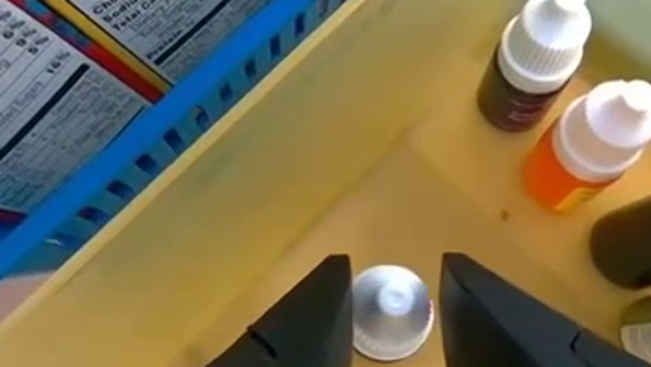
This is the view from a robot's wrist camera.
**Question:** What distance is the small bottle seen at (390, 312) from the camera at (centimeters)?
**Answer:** approximately 10.7 centimeters

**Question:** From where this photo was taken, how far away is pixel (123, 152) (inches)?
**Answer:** approximately 4.0 inches

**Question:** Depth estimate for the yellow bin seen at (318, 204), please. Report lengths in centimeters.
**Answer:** approximately 14.5 centimeters

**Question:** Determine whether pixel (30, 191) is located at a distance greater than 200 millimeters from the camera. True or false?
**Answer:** false

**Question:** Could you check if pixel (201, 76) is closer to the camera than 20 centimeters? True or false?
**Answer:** true

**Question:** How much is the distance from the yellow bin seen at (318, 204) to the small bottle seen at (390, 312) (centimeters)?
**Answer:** approximately 4.4 centimeters

